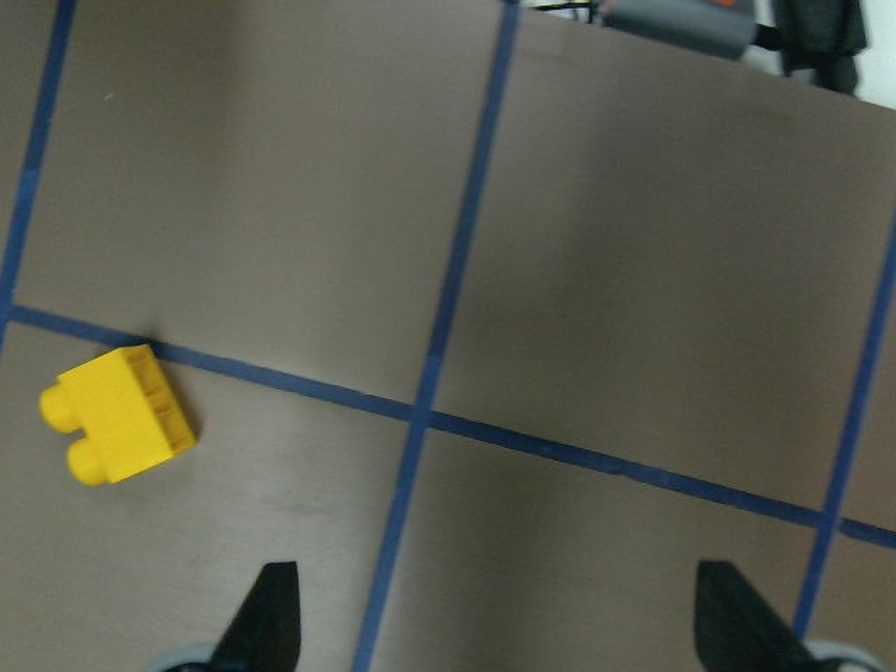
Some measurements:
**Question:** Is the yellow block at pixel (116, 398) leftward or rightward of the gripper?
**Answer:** Confirmed: left.

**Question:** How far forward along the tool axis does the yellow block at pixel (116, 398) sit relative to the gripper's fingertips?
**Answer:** 192 mm more.

